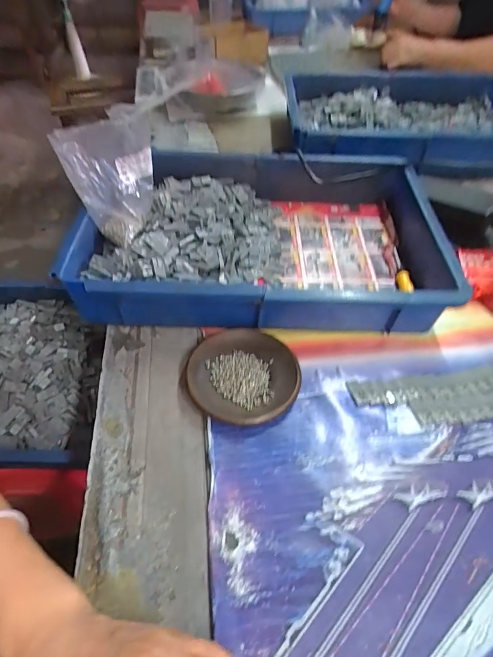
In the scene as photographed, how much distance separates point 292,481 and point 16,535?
0.713 ft

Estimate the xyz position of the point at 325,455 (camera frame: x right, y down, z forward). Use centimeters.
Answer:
(7.3, 11.7, 37.3)

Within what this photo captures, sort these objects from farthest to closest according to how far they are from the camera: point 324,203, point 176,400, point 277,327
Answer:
point 324,203 > point 277,327 > point 176,400

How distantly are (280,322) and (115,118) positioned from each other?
29.0 centimetres

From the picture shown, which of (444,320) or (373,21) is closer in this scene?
(444,320)

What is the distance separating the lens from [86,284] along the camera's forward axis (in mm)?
401

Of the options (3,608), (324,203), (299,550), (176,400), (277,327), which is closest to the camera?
(3,608)

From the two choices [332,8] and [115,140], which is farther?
[332,8]

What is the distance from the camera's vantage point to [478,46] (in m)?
0.896

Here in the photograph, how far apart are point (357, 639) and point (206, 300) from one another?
11.91 inches

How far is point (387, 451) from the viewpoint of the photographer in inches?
14.90

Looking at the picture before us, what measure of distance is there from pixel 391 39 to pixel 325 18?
0.803ft

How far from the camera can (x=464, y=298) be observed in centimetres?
40.9

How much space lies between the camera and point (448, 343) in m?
0.463

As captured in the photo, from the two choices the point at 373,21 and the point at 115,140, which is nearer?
the point at 115,140

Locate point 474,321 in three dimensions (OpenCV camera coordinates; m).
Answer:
(0.273, -0.008, 0.485)

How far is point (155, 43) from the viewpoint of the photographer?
4.019 feet

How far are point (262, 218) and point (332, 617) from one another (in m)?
0.476

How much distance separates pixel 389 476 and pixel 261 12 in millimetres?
1404

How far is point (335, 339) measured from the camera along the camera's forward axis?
462 mm

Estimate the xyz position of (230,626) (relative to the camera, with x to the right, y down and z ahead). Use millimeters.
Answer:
(-12, 211, 286)

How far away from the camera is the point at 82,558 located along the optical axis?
0.315 metres

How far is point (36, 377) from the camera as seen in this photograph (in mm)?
556
